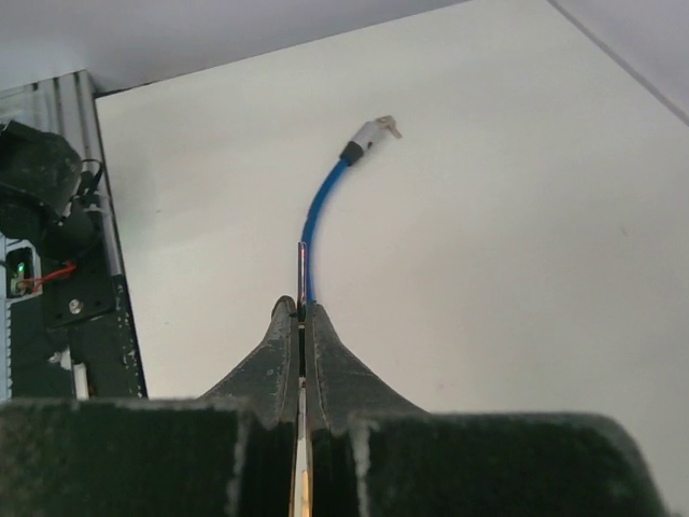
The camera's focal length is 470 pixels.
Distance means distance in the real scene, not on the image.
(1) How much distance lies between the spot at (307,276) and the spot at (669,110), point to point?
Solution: 52.1 cm
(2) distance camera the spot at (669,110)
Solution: 62.7 cm
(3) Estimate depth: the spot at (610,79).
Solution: 65.6 cm
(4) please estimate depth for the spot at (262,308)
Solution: 46.8 cm
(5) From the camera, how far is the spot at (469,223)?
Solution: 52.7 cm
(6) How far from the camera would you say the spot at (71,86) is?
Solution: 63.1 cm
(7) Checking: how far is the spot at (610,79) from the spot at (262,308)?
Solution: 56.6 cm
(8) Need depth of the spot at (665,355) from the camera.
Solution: 45.5 cm
